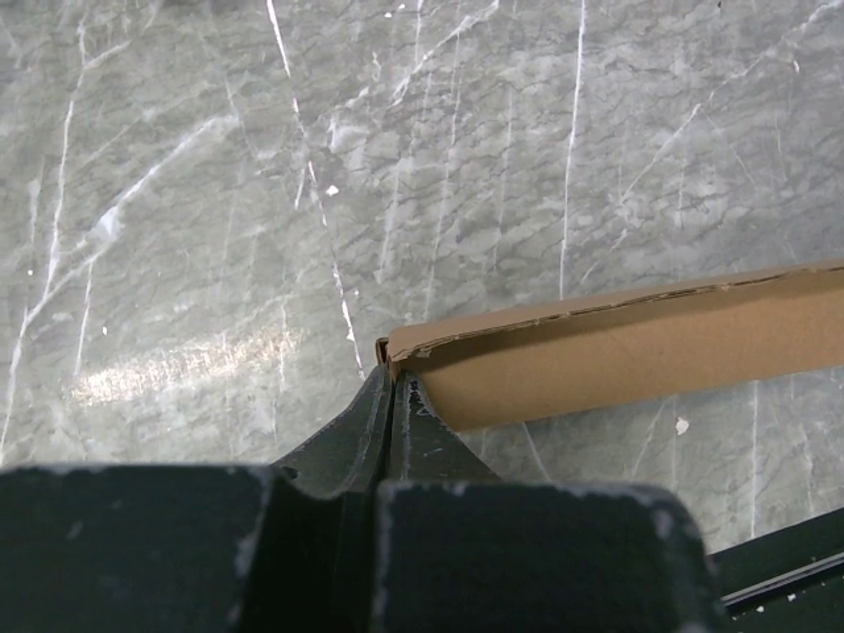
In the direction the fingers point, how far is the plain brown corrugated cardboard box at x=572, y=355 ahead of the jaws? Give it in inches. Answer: 0.3 inches.
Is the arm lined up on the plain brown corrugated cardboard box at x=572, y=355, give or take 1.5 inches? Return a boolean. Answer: False
